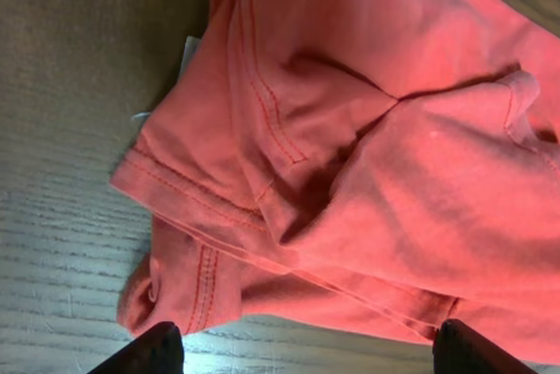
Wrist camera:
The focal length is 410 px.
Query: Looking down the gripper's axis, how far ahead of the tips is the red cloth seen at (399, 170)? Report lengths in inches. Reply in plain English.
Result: For the fingertips to be even with the red cloth seen at (399, 170), the arm must advance 4.1 in.
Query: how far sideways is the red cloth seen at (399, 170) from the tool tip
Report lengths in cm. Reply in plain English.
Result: The left/right displacement of the red cloth seen at (399, 170) relative to the tool tip is 4.2 cm to the right.
